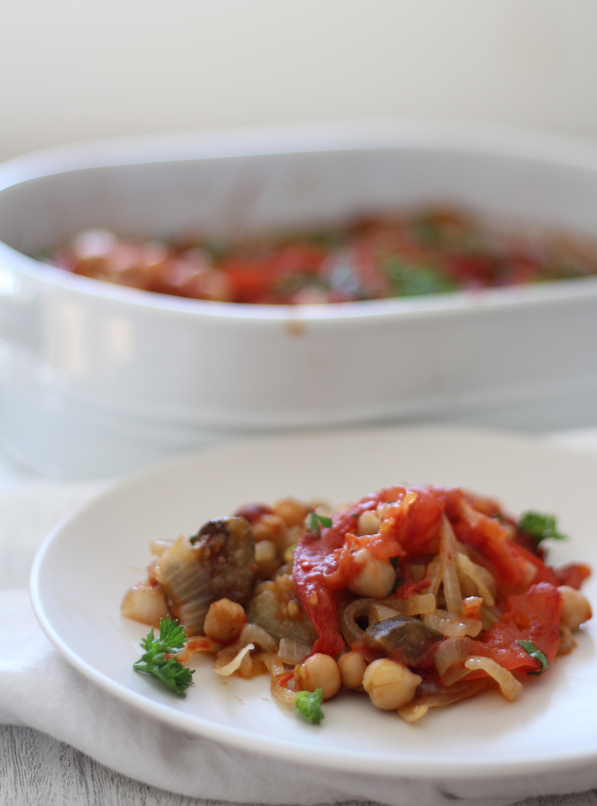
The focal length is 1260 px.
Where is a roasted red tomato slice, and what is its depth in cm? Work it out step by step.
Pixel: (524, 627)
Endpoints: (472, 675), (557, 592)
Apparent size = sqrt((557 - 472)^2 + (675 - 592)^2) = 119 px
True size: about 3.0 cm
Depth = focal length * true size / apparent size = 1260 * 3.0 / 119 = 31.8 cm
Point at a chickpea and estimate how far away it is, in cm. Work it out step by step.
Pixel: (390, 683)
Endpoints: (364, 674), (414, 694)
Apparent size = sqrt((414 - 364)^2 + (694 - 674)^2) = 54 px
True size: about 1.2 cm
Depth = focal length * true size / apparent size = 1260 * 1.2 / 54 = 28.0 cm
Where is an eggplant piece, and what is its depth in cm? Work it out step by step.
Pixel: (207, 571)
Endpoints: (171, 612), (248, 523)
Apparent size = sqrt((248 - 171)^2 + (612 - 523)^2) = 118 px
True size: about 3.0 cm
Depth = focal length * true size / apparent size = 1260 * 3.0 / 118 = 32.0 cm
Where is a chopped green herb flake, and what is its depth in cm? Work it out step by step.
Pixel: (162, 662)
Endpoints: (159, 620), (175, 693)
Apparent size = sqrt((175 - 159)^2 + (693 - 620)^2) = 75 px
True size: about 1.7 cm
Depth = focal length * true size / apparent size = 1260 * 1.7 / 75 = 28.6 cm
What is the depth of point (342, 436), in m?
0.42
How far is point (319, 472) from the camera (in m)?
0.41
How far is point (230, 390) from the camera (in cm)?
41.8
